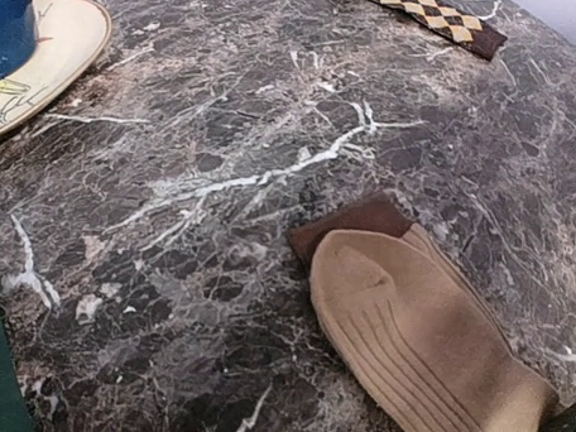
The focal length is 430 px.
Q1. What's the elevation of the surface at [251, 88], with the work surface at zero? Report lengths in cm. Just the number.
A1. 0.0

